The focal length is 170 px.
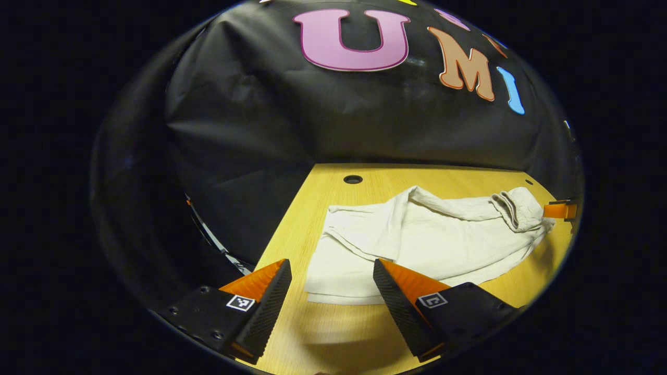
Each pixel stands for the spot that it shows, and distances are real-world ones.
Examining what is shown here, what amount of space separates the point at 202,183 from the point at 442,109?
0.788 m

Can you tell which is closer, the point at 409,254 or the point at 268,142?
the point at 409,254

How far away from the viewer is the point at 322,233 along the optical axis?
250 millimetres

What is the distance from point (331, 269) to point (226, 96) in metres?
0.515

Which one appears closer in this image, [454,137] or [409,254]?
[409,254]

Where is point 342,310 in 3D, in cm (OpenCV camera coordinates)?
(1.0, 15.3, 14.1)

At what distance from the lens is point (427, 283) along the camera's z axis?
8.7 centimetres

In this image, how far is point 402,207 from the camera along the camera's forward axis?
0.241 metres

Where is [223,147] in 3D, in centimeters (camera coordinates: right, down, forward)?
(-32.2, -14.5, 39.9)

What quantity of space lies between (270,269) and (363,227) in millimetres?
168

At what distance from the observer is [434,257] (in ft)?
0.575

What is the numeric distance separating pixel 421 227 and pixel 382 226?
0.210 feet

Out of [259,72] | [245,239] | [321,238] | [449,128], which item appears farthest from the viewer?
[245,239]

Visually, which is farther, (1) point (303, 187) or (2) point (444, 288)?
(1) point (303, 187)

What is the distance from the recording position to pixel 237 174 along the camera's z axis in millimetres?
471

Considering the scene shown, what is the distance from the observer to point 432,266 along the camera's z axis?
0.528 ft

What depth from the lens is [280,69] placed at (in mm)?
302

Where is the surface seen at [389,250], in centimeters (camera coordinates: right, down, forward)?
(7.4, 9.0, 19.9)

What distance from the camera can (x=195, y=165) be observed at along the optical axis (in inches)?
14.96

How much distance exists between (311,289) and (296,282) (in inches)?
1.29

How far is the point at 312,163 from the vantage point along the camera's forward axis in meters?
0.548

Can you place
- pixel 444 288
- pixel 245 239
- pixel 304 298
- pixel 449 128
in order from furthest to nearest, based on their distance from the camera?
pixel 245 239 → pixel 449 128 → pixel 304 298 → pixel 444 288

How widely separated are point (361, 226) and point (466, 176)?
1.452 feet
